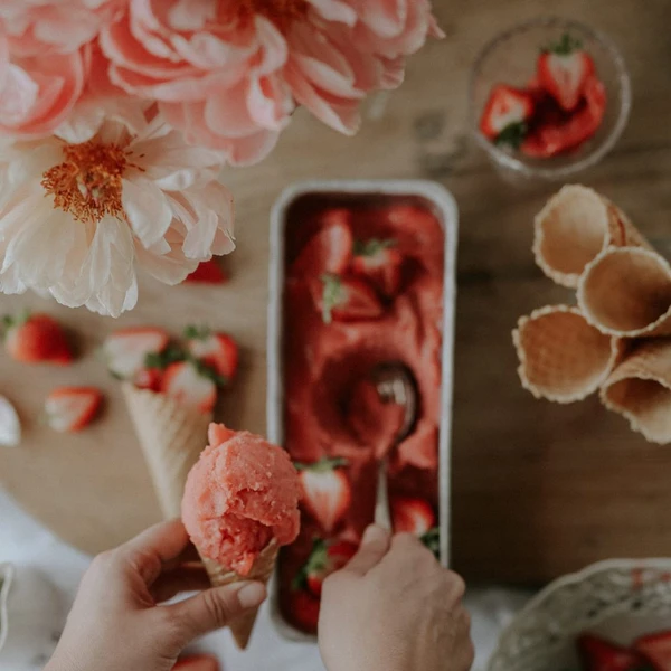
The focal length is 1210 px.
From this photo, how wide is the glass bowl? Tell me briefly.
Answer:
Just about 101 mm.
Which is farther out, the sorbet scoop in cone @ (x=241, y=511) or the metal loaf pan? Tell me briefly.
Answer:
The metal loaf pan, by depth.
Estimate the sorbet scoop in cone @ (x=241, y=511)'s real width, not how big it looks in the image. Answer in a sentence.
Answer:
I'd say 60 mm.
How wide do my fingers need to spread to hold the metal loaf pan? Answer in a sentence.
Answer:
I'd put it at 110 mm.
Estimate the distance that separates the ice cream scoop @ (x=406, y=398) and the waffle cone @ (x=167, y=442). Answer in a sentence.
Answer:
The distance is about 152 mm.
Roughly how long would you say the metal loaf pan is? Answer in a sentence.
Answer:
It measures roughly 281 mm.
